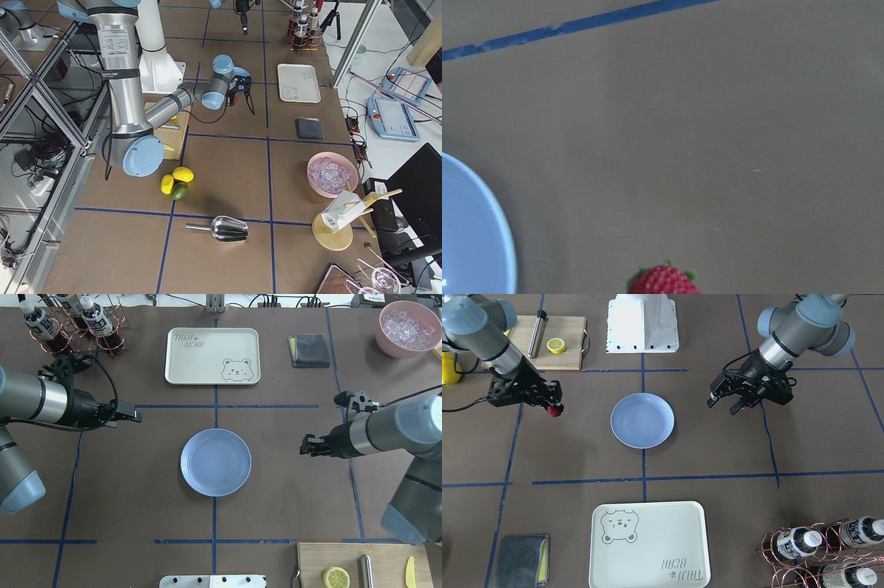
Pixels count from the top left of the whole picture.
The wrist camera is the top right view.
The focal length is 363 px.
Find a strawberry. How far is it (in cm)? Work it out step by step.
Position in the image: (666, 292)
Endpoints: (628, 289), (698, 289)
Span in the image = 698 - 628 = 70 px
Physical span ~ 2.6 cm
Depth = focal length * physical span / span in the image = 363 * 2.6 / 70 = 13.5 cm
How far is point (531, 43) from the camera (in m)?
0.307
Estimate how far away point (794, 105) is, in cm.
23.3
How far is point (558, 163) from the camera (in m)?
0.288
